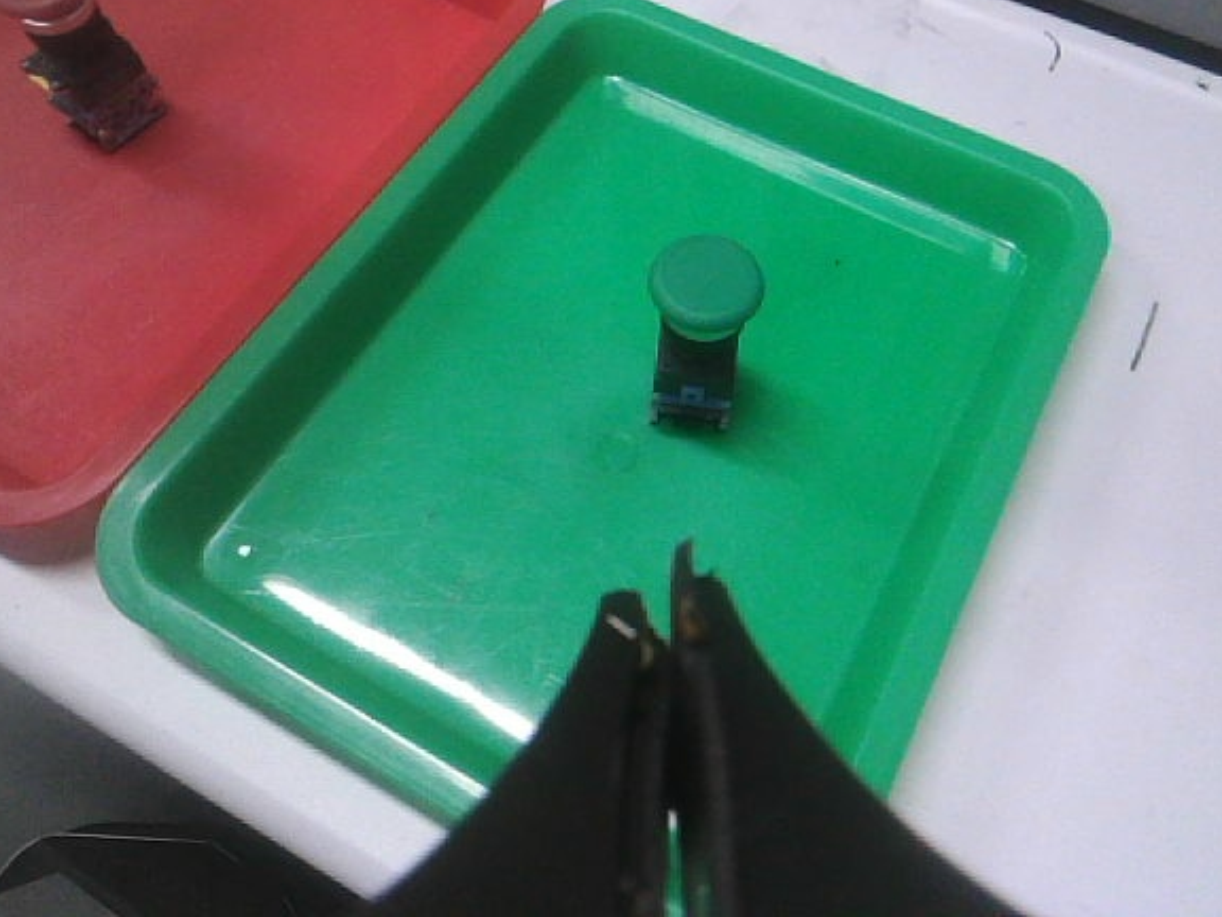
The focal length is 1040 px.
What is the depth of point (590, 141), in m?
0.467
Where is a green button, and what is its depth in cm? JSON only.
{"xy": [707, 285], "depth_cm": 33.9}
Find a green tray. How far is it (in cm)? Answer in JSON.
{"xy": [382, 525], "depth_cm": 37.1}
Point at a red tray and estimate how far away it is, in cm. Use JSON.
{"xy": [310, 35], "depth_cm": 49.1}
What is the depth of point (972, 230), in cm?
45.0
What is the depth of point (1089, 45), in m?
0.515
